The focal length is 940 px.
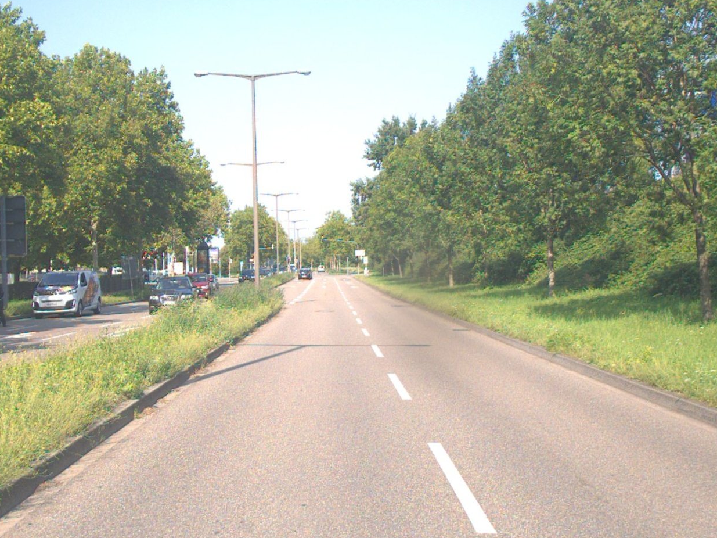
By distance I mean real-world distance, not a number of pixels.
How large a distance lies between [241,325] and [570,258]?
31.0 meters

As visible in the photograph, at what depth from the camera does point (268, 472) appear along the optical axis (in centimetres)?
721

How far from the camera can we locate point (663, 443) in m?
8.80

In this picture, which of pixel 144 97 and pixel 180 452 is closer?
pixel 180 452

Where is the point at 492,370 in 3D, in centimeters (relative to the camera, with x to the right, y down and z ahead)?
(216, 157, 1526)

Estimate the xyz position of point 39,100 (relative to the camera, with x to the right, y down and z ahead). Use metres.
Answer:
(-12.04, -6.07, 34.87)

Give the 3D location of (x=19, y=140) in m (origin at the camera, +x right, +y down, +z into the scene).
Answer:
(-12.52, -4.49, 34.10)

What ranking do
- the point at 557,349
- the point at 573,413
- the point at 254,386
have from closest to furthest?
the point at 573,413, the point at 254,386, the point at 557,349

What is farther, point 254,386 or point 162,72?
point 162,72

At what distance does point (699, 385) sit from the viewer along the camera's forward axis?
36.8ft

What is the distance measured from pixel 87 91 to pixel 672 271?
39.2 meters

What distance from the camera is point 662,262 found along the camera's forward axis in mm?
32015

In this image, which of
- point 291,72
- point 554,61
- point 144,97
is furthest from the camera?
point 144,97

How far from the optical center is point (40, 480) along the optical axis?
648cm

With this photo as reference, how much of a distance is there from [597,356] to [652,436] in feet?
19.3

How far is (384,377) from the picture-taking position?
46.0ft

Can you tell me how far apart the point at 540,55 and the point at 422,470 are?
51.7ft

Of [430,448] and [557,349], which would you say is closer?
[430,448]

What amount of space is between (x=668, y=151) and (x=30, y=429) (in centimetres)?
1837

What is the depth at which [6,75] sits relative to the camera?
34177 mm

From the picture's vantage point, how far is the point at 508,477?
23.9 ft

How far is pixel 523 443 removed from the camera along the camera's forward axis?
8.72m

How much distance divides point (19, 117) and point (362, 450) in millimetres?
28390
